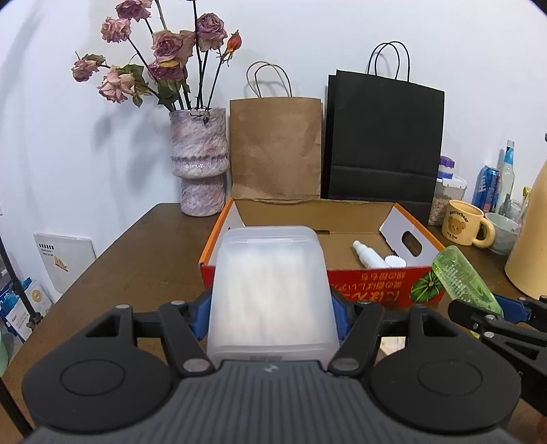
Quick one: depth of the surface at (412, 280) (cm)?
Roughly 28.1cm.
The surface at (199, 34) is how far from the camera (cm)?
It's about 33.3cm away.
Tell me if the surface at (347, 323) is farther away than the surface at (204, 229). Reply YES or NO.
NO
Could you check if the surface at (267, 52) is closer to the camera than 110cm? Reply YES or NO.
YES
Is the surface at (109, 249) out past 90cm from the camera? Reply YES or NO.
NO
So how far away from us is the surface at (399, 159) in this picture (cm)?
It's 48.2cm away.
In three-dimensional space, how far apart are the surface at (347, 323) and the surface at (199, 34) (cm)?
46.8cm
